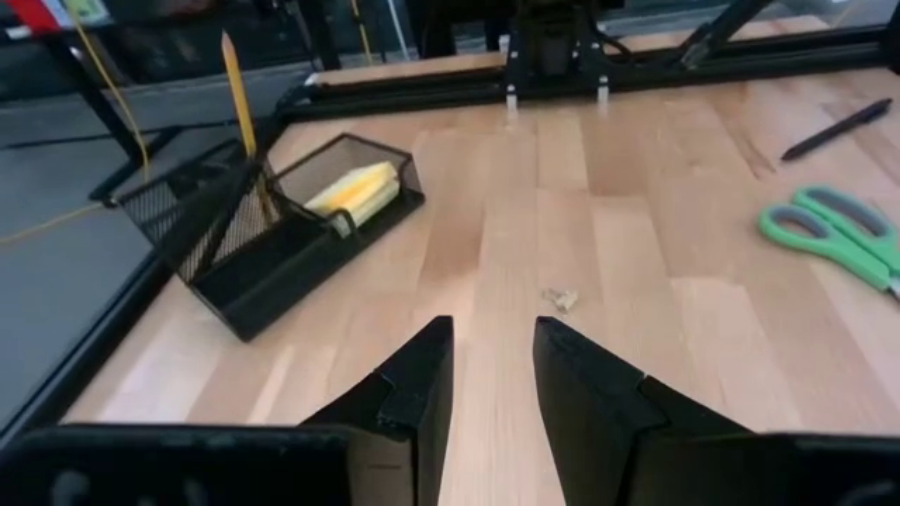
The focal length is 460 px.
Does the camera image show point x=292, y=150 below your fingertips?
no

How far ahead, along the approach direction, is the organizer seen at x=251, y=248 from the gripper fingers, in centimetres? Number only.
27.0

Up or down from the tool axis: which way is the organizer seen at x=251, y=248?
down

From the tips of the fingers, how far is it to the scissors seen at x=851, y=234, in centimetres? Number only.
34.1

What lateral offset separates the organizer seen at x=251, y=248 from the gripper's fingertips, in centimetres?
18.5 to the left

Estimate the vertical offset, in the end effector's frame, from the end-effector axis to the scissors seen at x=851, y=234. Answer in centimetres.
3.7 down

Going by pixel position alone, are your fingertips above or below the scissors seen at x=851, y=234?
below

